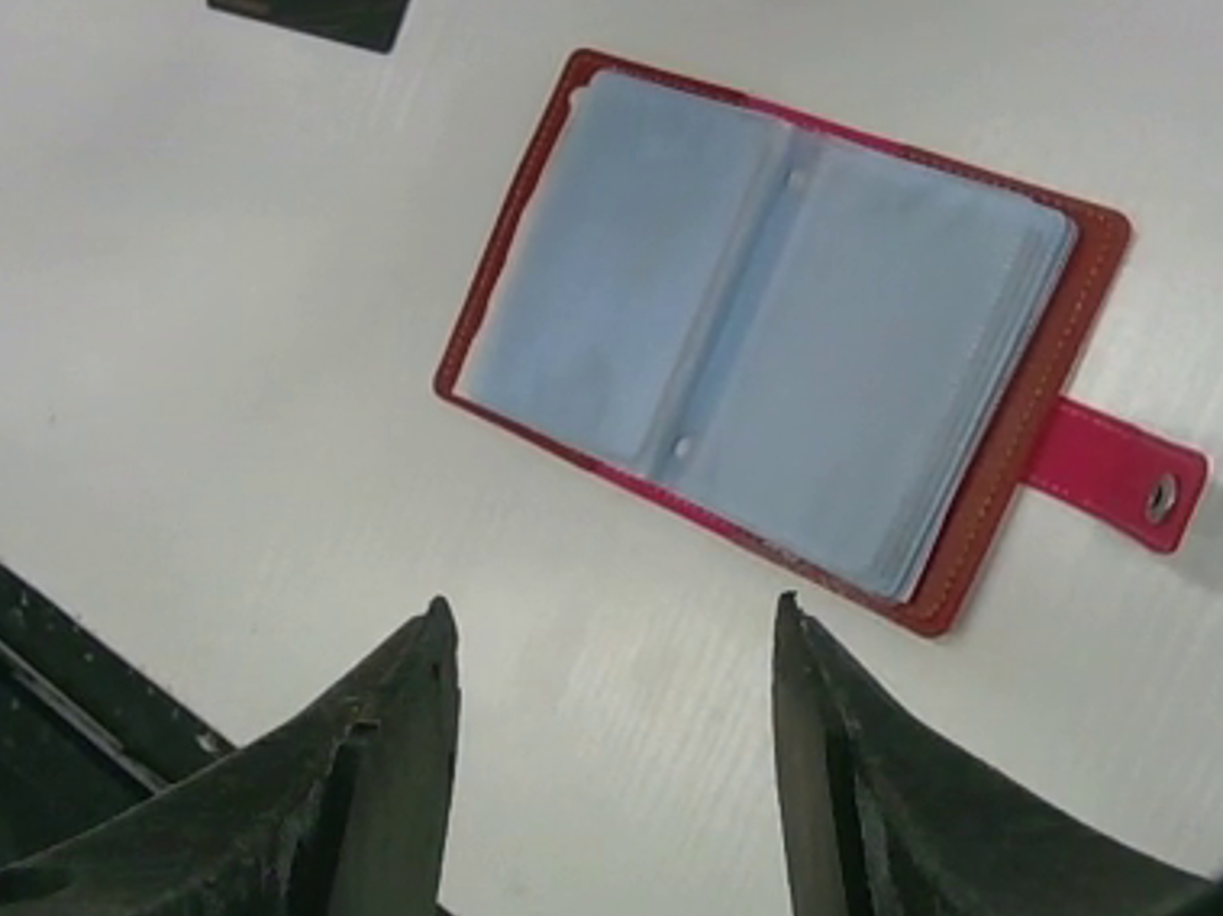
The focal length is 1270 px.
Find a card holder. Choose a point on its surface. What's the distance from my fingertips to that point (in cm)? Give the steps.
Where the fingertips would meet: at (611, 649), depth ≈ 14.9 cm
Card holder: at (801, 330), depth ≈ 30.0 cm
Forward = object depth − fingertip depth = 30.0 − 14.9 = 15.1 cm
Right of the fingertips ≈ 3.9 cm
Down from the fingertips ≈ -5.5 cm
Distance = √(forward² + right² + down²) = √(15.1² + 3.9² + (-5.5)²) = 16.5 cm
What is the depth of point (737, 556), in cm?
31.4
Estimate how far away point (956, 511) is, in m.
0.284
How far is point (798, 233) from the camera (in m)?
0.304
